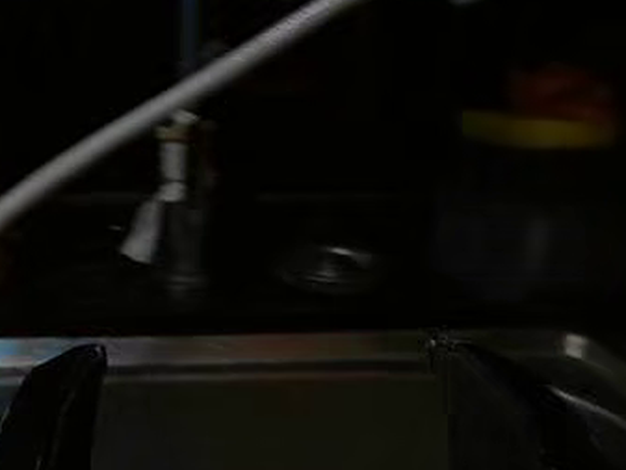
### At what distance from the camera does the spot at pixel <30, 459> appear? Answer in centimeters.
7.3 centimeters

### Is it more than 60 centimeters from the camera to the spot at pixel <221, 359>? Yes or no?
No

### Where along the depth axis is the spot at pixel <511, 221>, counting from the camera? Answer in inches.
20.1 inches

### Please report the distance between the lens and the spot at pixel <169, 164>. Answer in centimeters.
46.3 centimeters

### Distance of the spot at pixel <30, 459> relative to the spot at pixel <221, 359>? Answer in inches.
15.2 inches

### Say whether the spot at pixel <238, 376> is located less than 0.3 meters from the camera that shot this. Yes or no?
No

